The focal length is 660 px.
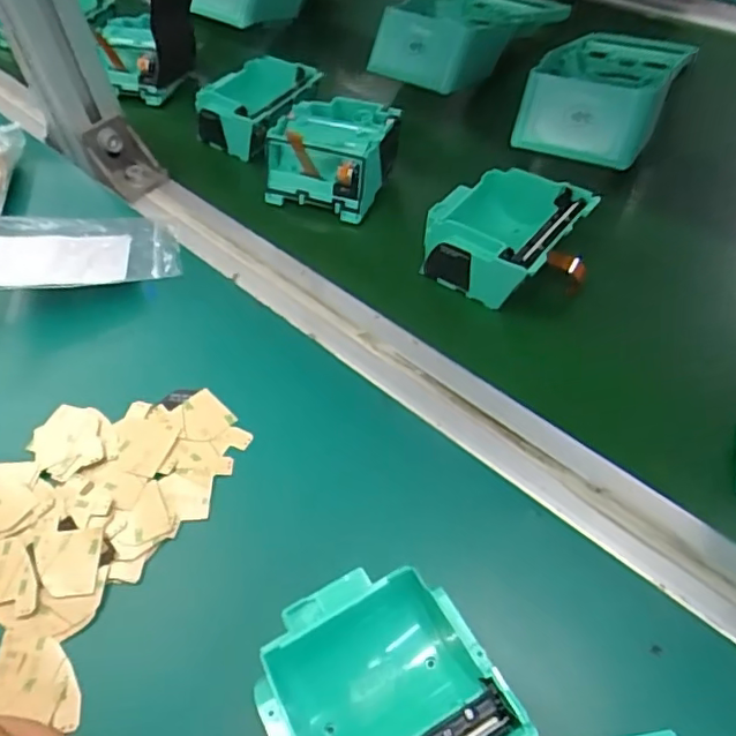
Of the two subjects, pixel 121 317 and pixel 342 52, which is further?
pixel 342 52

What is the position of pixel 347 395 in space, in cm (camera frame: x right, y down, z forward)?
(-1.0, 1.4, 33.4)

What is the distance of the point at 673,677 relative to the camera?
0.238m

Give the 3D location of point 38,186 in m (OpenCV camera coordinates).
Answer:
(-0.239, -0.132, 0.478)

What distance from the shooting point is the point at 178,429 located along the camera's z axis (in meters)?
0.327

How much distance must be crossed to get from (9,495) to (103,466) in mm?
44

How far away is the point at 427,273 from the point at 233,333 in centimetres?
11.7

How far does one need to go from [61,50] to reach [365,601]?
0.387 m

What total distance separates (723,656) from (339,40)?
579 millimetres

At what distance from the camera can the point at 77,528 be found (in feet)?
0.963

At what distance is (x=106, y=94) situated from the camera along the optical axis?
1.451 ft

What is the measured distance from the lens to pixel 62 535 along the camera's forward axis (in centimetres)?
29.2

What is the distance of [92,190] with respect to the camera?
0.463 metres

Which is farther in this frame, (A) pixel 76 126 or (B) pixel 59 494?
(A) pixel 76 126

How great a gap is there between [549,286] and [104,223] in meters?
0.282

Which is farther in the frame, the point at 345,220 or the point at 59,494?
the point at 345,220

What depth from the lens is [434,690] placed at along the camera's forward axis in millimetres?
245

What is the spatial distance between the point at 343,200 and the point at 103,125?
0.178m

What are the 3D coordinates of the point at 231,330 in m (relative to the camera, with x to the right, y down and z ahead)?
(-0.076, -0.021, 0.368)

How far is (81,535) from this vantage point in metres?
0.290

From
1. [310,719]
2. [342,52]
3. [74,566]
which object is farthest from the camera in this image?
[342,52]

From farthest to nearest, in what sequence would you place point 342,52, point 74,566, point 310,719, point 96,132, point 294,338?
point 342,52
point 96,132
point 294,338
point 74,566
point 310,719

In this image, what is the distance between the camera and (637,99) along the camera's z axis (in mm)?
394
